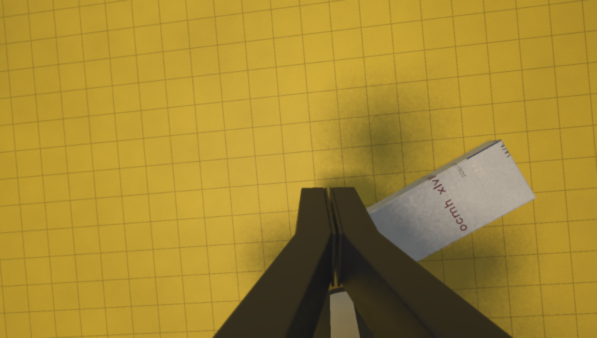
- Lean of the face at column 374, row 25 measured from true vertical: 90°
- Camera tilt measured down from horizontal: 85°
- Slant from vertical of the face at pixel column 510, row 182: 90°
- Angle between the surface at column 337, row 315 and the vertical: 0°
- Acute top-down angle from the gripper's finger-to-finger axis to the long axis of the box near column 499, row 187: 29°
